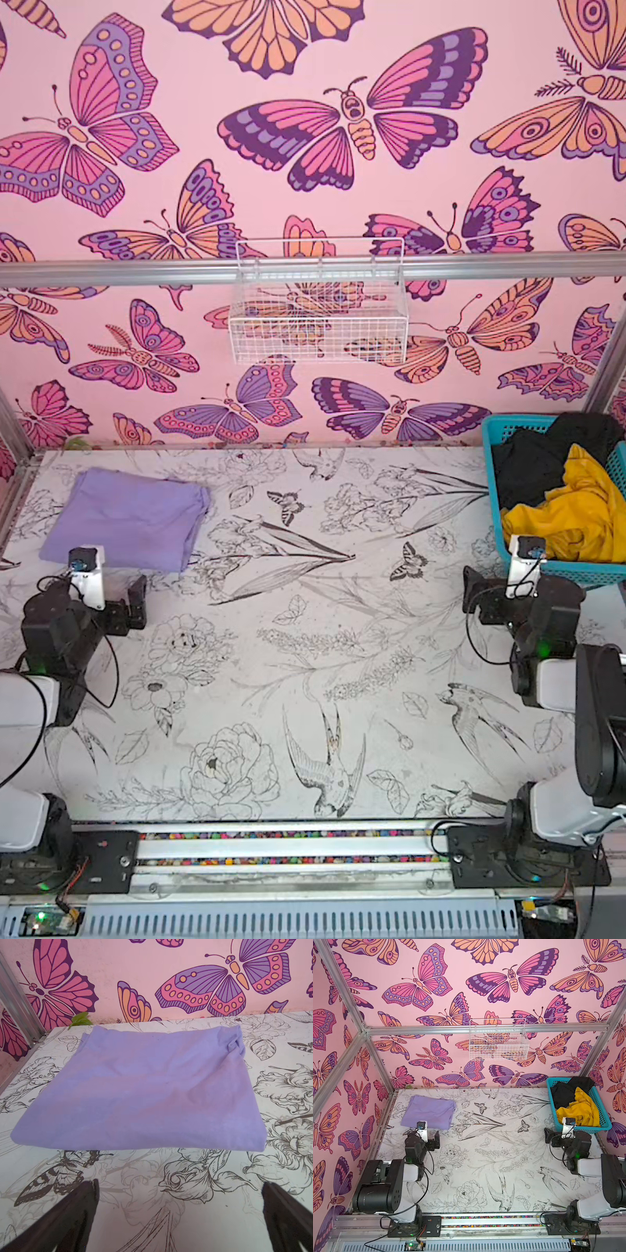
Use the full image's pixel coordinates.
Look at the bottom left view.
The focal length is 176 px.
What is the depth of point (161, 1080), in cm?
23.9
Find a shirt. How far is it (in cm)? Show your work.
Location: (143, 1094)
Opposite edges: (46, 1086), (252, 1088)
Size in pixels = sqrt((252 - 46)^2 + (1088 - 1086)^2) = 206 px
Physical size: about 25.0 cm
Distance = focal length * physical size / size in pixels = 176 * 25.0 / 206 = 21.4 cm
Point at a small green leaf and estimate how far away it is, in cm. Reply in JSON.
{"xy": [78, 1018], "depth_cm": 40.0}
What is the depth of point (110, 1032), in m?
0.31
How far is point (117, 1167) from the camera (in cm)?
18.5
